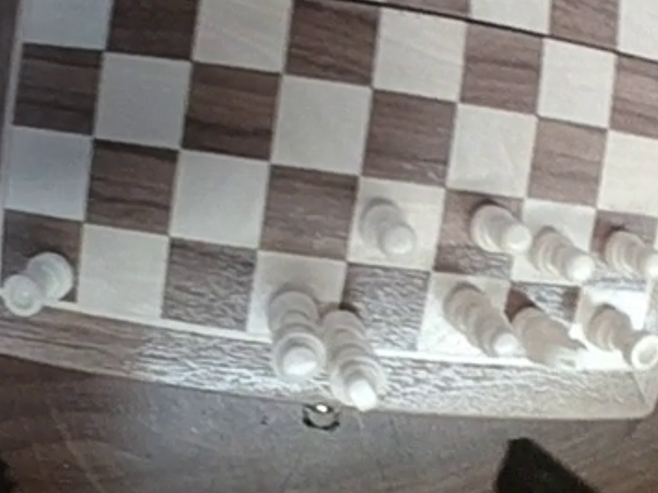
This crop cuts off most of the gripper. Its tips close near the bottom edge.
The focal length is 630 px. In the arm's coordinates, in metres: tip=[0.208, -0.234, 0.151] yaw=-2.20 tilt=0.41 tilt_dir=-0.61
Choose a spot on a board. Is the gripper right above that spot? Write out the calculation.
Board: at (260, 26)
Spot straight below the gripper: (258, 305)
Error right in the image ≈ 0.001 m
Error up in the image ≈ 0.096 m
Image right, in the arm's axes = (cos(yaw), sin(yaw)) = (cos(-2.20), sin(-2.20)) = (-0.589, -0.808)
Image up, in the arm's axes = (-sin(yaw), cos(yaw)) = (0.808, -0.589)
Move = error right × image right + error up × image up = 0.001 × (-0.589, -0.808) + 0.096 × (0.808, -0.589) = (0.077, -0.057) m
New position = tip + move = (0.208, -0.234) + (0.077, -0.057) = (0.285, -0.291) m
Length of the move = √(0.077² + (-0.057)²) = 0.096 m
Lined up (within 0.02 m)? 0.096 ≥ 0.02, so no
